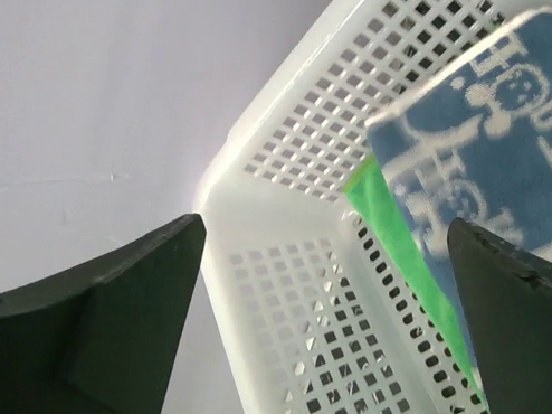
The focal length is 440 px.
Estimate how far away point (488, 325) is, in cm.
11.4
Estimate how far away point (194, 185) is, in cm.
27.7
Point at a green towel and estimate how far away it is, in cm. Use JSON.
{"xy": [365, 189], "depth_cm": 28.1}
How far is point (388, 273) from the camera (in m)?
0.294
